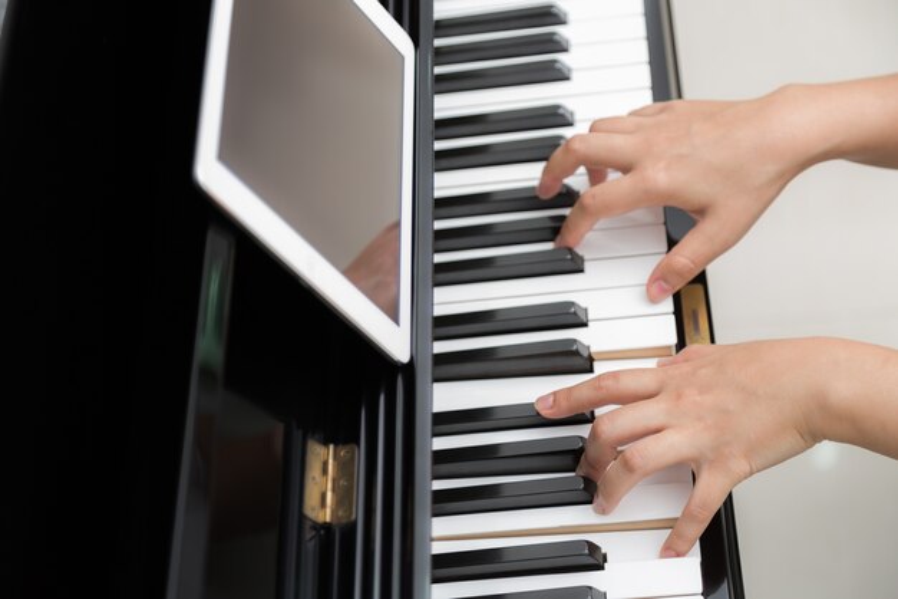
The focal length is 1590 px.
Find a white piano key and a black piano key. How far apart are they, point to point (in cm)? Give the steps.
White piano key: pixel (606, 540), depth ≈ 88.3 cm
Black piano key: pixel (518, 560), depth ≈ 87.0 cm
Gap in the image plane ≈ 5.0 cm
Depth gap = 88.3 - 87.0 = 1.3 cm
Straight-line distance = √(gap in the image plane² + depth gap²) = √(5.0² + 1.3²) = 5.2 cm
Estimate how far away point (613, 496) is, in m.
0.872
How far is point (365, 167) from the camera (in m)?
0.852
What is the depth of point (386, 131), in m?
0.883
